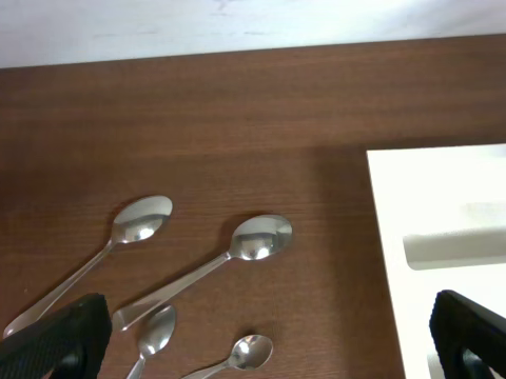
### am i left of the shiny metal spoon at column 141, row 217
no

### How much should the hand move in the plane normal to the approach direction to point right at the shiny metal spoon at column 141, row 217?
Move 5.2 inches left and 4.1 inches down.

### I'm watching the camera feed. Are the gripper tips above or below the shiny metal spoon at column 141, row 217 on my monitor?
In the 2D image, the gripper tips are below the shiny metal spoon at column 141, row 217.

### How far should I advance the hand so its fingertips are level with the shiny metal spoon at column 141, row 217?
Estimated 8.8 inches.

